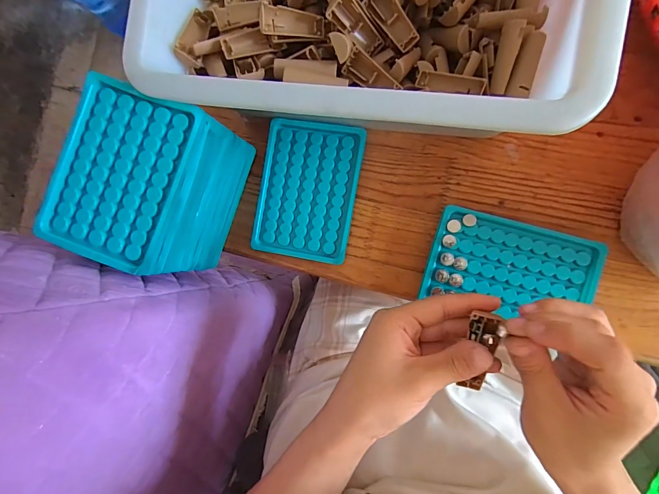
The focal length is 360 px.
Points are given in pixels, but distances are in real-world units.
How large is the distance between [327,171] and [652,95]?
0.286 meters

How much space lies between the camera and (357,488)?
0.939 ft

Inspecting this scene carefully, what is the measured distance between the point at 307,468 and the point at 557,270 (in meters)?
0.253

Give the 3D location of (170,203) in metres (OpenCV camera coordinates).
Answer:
(-0.119, -0.032, 0.269)

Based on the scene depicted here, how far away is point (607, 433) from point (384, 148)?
266 mm

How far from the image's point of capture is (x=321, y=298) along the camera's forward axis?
0.426 meters

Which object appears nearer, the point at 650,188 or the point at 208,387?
the point at 650,188

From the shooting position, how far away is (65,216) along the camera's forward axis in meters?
0.272

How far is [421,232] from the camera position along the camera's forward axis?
1.121 ft

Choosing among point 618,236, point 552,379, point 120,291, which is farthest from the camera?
point 618,236

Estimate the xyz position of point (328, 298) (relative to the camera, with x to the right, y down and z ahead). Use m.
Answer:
(-0.002, 0.059, 0.417)

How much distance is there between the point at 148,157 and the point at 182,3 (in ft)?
0.427

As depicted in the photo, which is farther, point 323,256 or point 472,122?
point 323,256

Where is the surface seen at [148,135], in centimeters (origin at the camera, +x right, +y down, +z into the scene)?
(-13.4, -8.3, 26.8)

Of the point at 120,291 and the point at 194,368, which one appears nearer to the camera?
the point at 120,291

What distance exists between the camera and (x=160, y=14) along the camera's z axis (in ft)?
0.894

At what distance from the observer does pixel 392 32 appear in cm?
27.9

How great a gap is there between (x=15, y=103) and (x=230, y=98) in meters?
1.142

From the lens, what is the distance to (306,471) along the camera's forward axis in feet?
0.762

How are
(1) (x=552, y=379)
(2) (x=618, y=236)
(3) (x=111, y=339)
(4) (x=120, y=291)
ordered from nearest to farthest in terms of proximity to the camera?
1. (1) (x=552, y=379)
2. (3) (x=111, y=339)
3. (4) (x=120, y=291)
4. (2) (x=618, y=236)

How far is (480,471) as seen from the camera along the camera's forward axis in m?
0.280

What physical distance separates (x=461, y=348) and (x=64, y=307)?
0.237 metres

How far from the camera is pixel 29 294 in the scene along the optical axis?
208mm
